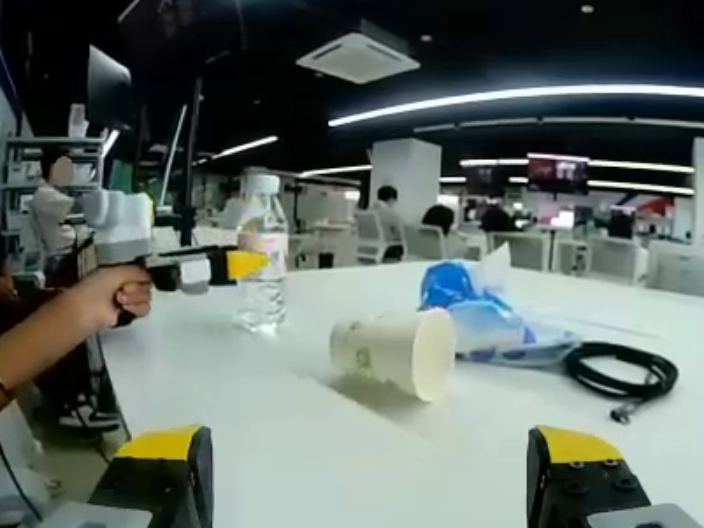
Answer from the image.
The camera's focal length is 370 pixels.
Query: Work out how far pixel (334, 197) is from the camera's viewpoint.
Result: 5.18 m.
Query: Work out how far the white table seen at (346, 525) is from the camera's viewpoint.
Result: 0.15 m.
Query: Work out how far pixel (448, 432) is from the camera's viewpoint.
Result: 0.23 m.
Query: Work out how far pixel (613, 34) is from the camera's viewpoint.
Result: 2.47 m.
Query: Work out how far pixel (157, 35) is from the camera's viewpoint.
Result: 0.84 m.
